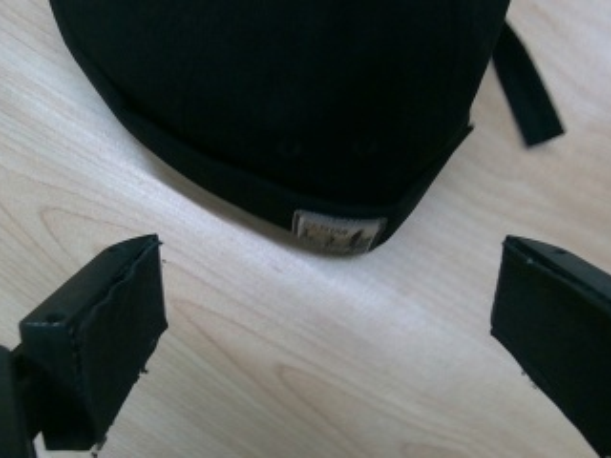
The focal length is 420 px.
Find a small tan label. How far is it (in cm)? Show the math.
Location: (338, 231)
Opposite edges: (293, 230), (379, 238)
Apparent size = sqrt((379 - 293)**2 + (238 - 230)**2) = 86 px
Physical size ~ 3.3 cm
Depth = focal length * physical size / apparent size = 420 * 3.3 / 86 = 16.1 cm
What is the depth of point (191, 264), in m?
0.174
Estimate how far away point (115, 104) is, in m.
0.160
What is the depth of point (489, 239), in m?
0.188
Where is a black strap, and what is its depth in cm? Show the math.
Location: (526, 88)
Opposite edges: (505, 92), (540, 76)
Apparent size = sqrt((540 - 505)**2 + (92 - 76)**2) = 38 px
Physical size ~ 1.9 cm
Depth = focal length * physical size / apparent size = 420 * 1.9 / 38 = 21.0 cm
